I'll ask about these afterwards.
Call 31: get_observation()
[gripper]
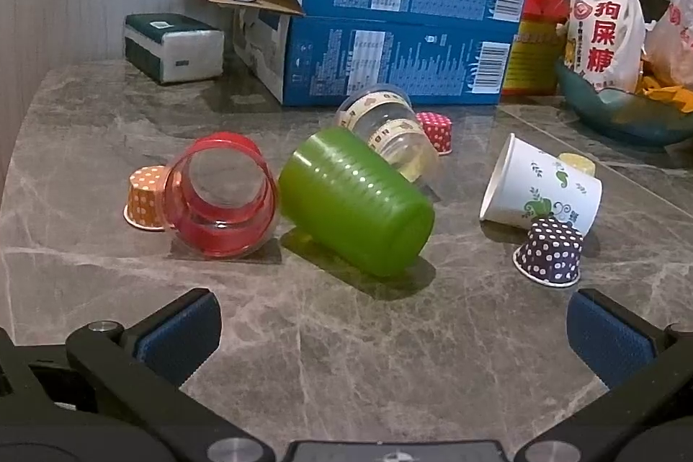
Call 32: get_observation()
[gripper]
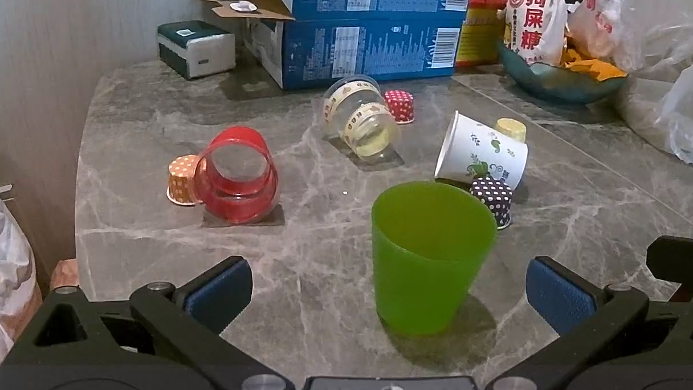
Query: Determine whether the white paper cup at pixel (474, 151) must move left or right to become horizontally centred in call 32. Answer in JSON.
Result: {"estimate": "left"}
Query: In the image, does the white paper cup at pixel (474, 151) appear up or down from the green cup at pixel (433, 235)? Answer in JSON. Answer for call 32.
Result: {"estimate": "up"}
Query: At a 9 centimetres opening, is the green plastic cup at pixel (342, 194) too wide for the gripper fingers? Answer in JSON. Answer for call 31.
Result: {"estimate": false}
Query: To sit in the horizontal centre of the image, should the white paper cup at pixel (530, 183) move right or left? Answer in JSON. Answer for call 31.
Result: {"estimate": "left"}
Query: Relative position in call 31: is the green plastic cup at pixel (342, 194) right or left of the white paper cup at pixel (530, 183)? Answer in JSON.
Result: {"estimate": "left"}
